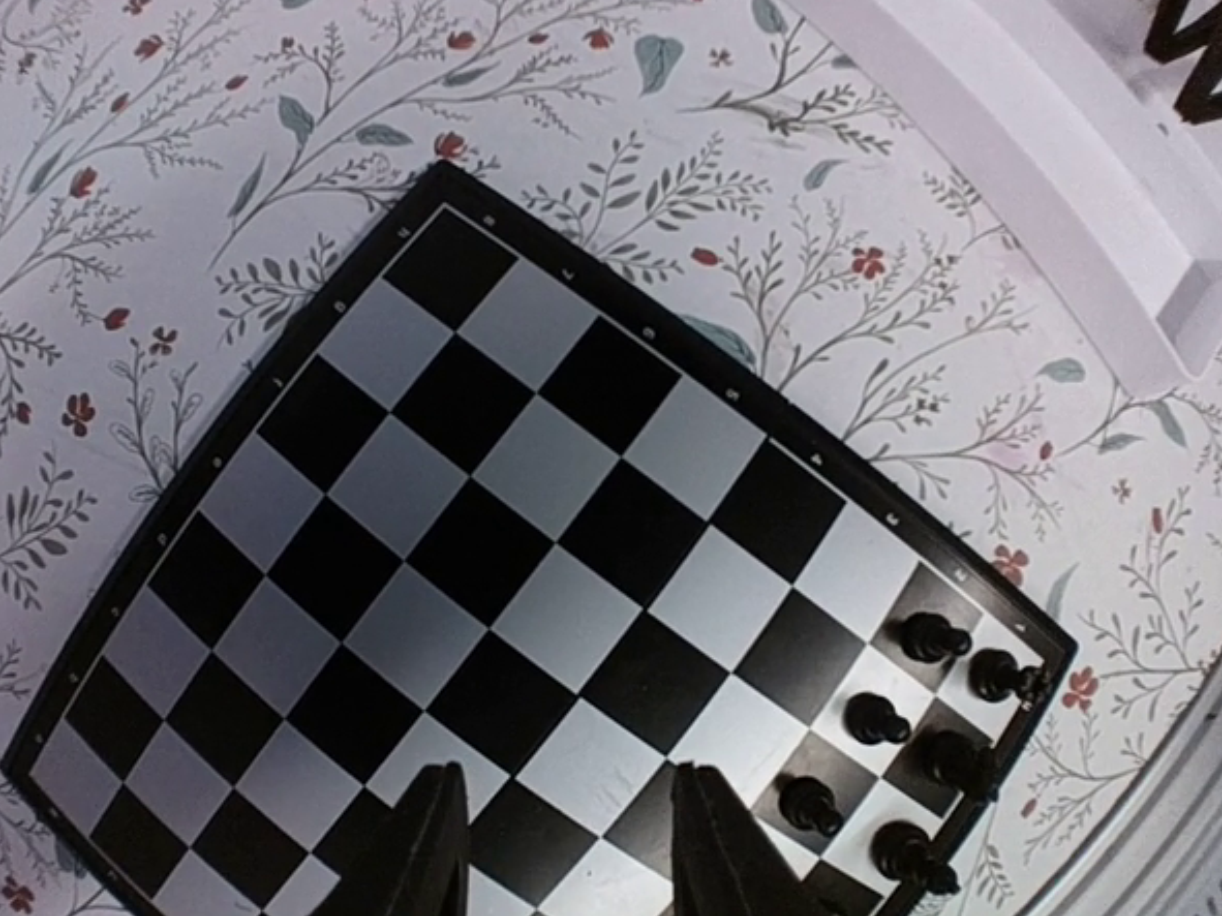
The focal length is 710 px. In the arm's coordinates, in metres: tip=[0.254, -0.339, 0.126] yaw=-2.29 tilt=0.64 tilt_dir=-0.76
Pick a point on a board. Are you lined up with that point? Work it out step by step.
Board: pixel (499, 530)
Where the gripper would land, going straight down: (562, 688)
Error right in the image ≈ -0.018 m
Error up in the image ≈ 0.047 m
Image right, in the arm's axes = (cos(yaw), sin(yaw)) = (cos(-2.29), sin(-2.29)) = (-0.659, -0.752)
Image up, in the arm's axes = (-sin(yaw), cos(yaw)) = (0.752, -0.659)
Move = error right × image right + error up × image up = -0.018 × (-0.659, -0.752) + 0.047 × (0.752, -0.659) = (0.047, -0.017) m
New position = tip + move = (0.254, -0.339) + (0.047, -0.017) = (0.301, -0.356) m
Distance to move = √(0.047² + (-0.017)²) = 0.050 m
Lined up (within 0.02 m)? 0.050 ≥ 0.02, so no
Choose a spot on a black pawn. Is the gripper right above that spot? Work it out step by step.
Black pawn: pixel (875, 722)
Where the gripper would land, going straight down: (562, 688)
Error right in the image ≈ 0.092 m
Error up in the image ≈ -0.014 m
Image right, in the arm's axes = (cos(yaw), sin(yaw)) = (cos(-2.29), sin(-2.29)) = (-0.659, -0.752)
Image up, in the arm's axes = (-sin(yaw), cos(yaw)) = (0.752, -0.659)
Move = error right × image right + error up × image up = 0.092 × (-0.659, -0.752) + (-0.014) × (0.752, -0.659) = (-0.071, -0.060) m
New position = tip + move = (0.254, -0.339) + (-0.071, -0.060) = (0.183, -0.399) m
Distance to move = √((-0.071)² + (-0.060)²) = 0.093 m
Lined up (within 0.02 m)? 0.093 ≥ 0.02, so no
